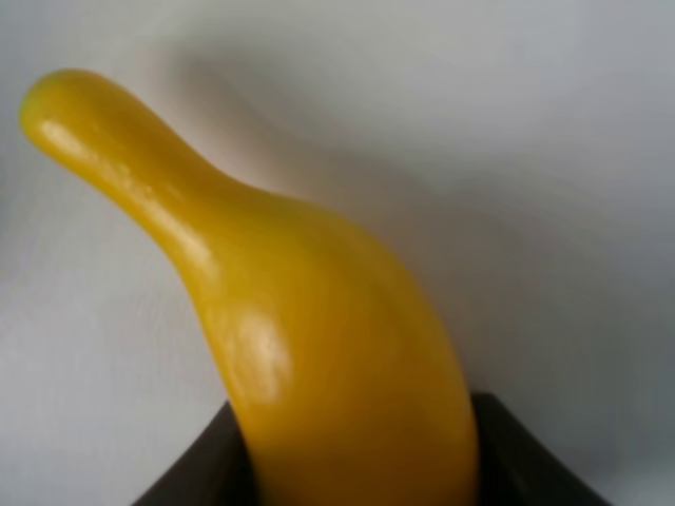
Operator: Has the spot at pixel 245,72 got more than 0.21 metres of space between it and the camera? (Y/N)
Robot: N
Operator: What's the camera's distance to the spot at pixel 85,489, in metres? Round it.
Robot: about 0.10 metres
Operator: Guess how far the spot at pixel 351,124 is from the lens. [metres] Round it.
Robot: about 0.11 metres
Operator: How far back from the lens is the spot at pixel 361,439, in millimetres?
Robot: about 81 millimetres
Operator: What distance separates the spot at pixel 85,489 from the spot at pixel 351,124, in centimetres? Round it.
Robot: about 7 centimetres
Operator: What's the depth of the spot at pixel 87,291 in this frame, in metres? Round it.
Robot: about 0.12 metres
